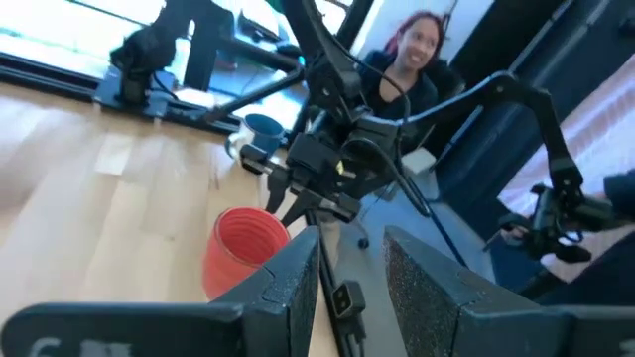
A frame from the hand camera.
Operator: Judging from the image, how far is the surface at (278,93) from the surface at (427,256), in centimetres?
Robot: 68cm.
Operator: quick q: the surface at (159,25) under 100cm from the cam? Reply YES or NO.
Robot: YES.
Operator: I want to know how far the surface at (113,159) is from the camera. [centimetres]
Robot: 55cm.
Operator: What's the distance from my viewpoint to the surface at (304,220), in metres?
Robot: 0.65m.
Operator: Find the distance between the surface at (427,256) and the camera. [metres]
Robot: 0.08m.
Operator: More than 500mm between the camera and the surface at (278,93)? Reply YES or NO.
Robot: YES.
